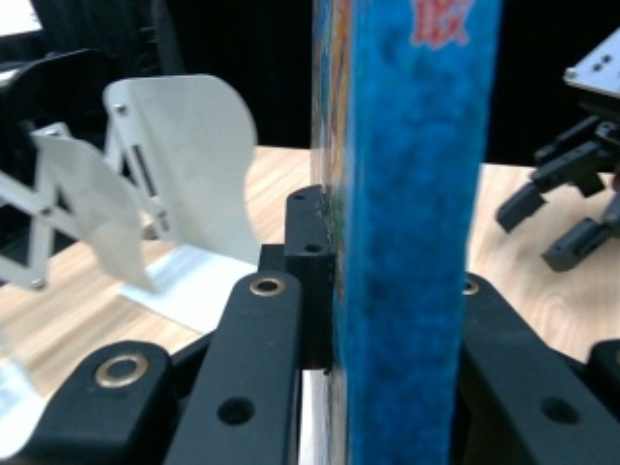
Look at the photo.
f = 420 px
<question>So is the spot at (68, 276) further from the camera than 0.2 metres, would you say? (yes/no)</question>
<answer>Yes</answer>
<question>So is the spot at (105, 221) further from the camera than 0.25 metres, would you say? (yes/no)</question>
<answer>Yes</answer>
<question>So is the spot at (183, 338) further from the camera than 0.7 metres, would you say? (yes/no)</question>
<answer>No</answer>
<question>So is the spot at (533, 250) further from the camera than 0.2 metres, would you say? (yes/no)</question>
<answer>Yes</answer>
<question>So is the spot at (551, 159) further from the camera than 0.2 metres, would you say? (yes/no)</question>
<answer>Yes</answer>
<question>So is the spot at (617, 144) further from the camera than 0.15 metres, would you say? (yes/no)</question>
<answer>Yes</answer>
